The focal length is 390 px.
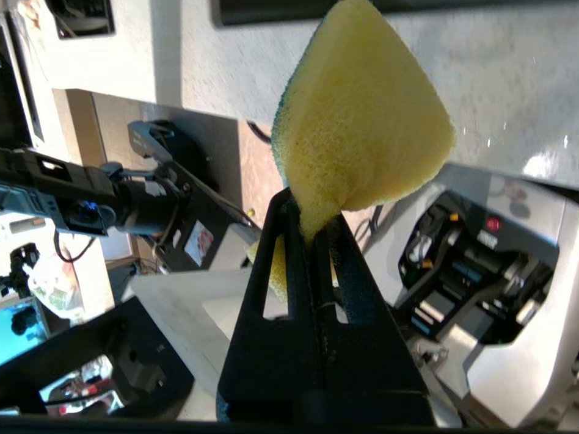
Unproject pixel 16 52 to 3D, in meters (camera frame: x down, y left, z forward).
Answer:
(-0.481, 0.800, 1.095)

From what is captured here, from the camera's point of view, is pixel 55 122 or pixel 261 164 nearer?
pixel 55 122

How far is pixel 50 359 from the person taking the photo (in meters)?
0.27

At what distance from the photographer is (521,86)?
0.823 ft

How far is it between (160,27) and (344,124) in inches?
20.79

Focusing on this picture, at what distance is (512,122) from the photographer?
0.26 m

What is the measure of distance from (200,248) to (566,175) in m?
0.48

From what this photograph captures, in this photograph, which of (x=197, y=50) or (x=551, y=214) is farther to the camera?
(x=551, y=214)

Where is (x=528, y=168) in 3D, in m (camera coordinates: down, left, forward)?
(-0.031, -0.153, 0.261)

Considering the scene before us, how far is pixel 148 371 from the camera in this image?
262mm

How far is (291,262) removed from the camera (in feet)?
0.34

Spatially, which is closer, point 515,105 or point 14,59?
point 515,105

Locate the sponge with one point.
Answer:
[361,126]

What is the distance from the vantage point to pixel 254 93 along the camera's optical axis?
0.43 meters

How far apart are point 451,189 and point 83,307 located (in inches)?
57.84

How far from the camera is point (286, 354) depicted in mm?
81

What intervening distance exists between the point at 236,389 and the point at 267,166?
1.85m

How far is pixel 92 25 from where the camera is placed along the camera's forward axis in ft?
2.29
